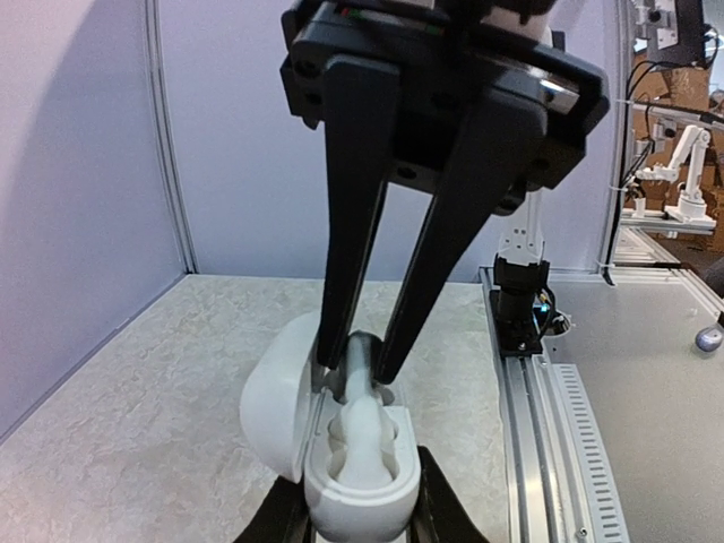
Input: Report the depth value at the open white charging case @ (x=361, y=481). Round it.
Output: About 7 centimeters
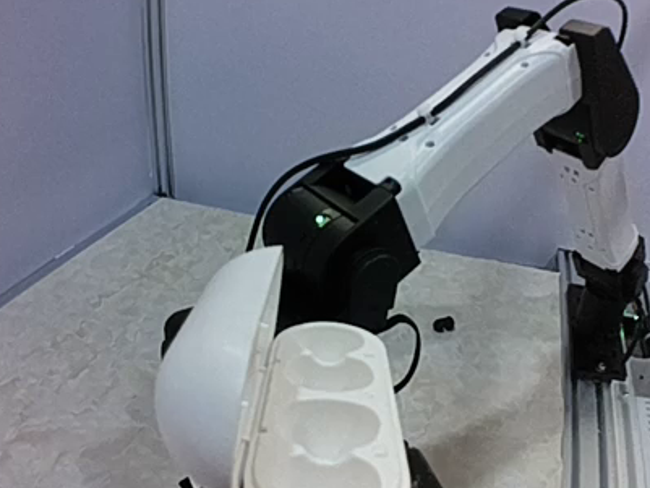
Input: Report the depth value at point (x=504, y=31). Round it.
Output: About 37 centimeters
